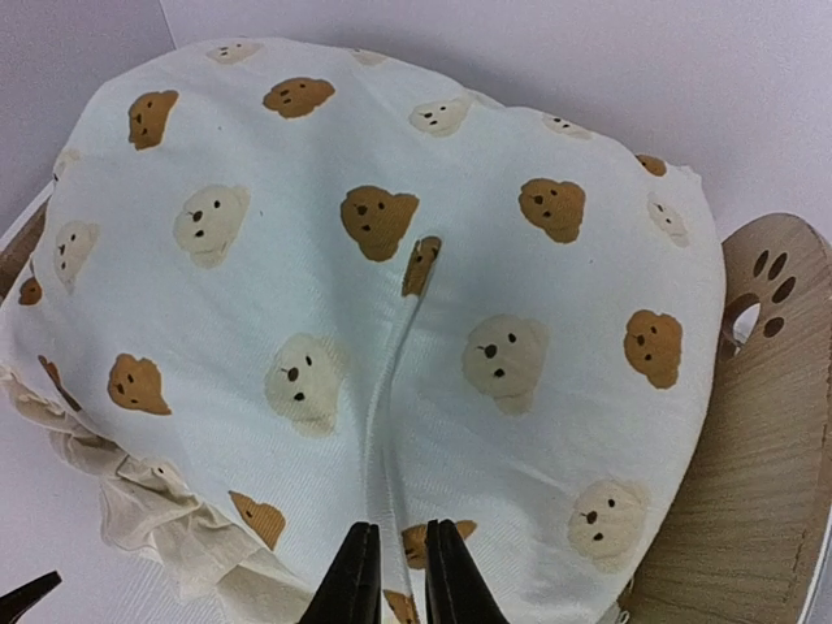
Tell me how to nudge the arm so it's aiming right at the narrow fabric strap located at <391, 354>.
Left 0.4 centimetres; up 0.2 centimetres.
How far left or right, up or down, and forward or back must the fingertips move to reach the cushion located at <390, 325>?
Left 0.4 centimetres; up 0.9 centimetres; forward 8.8 centimetres.
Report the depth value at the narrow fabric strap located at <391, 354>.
16.4 centimetres.
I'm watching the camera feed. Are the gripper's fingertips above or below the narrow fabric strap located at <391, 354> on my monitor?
Below.
